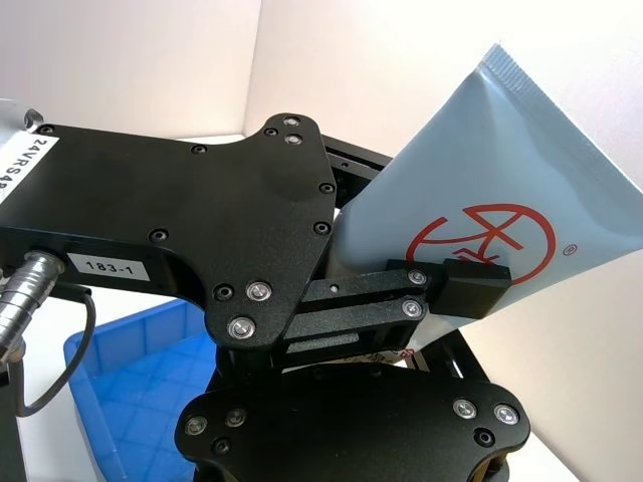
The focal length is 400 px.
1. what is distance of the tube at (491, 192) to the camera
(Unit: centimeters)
9.9
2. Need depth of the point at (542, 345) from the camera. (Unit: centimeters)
45.4
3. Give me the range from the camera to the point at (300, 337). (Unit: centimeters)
9.3
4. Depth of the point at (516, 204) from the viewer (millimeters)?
100
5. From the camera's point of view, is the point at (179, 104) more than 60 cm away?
Yes.
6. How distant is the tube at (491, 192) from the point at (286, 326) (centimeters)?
6.1
